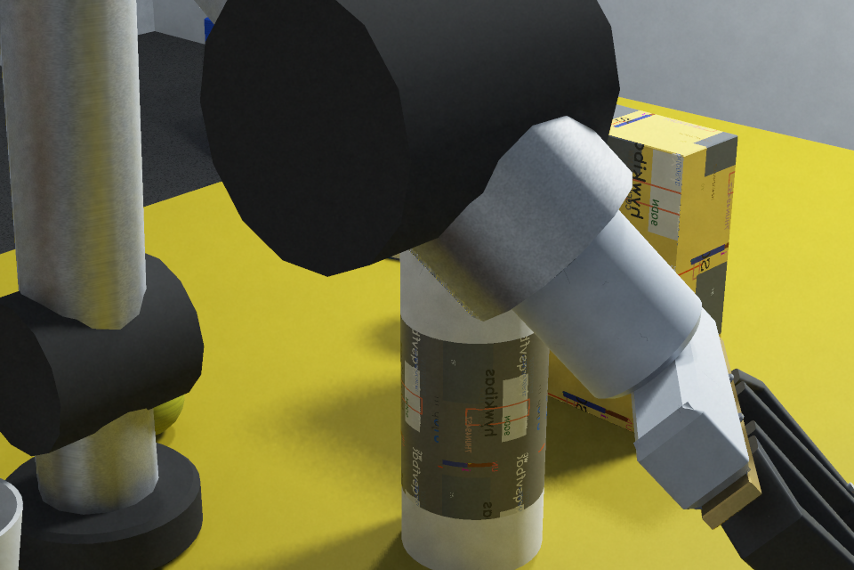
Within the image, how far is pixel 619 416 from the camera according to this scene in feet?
3.543

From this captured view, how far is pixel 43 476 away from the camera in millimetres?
914

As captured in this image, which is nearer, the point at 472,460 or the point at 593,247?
the point at 593,247

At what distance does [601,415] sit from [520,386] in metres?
0.237

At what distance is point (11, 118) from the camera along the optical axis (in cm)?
82.0

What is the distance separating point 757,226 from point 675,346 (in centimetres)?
97.6

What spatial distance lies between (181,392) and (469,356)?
19.1 cm

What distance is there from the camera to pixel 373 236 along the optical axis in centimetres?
46.1

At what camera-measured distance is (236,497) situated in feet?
3.264

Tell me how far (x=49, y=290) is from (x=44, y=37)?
14.7 centimetres

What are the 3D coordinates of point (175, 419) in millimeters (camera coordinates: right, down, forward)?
(-176, 95, 1064)

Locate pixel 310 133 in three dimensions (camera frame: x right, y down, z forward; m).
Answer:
(-0.036, -0.047, 0.467)

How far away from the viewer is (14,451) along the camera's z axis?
3.447 ft

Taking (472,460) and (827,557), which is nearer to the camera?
(827,557)

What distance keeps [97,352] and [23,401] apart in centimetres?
5.5

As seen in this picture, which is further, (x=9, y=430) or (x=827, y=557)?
(x=9, y=430)

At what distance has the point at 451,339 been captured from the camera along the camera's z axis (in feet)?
2.795

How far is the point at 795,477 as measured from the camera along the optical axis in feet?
1.690

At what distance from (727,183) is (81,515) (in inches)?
18.58

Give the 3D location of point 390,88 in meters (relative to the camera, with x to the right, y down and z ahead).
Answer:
(-0.011, -0.057, 0.438)

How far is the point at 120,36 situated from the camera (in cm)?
80.5
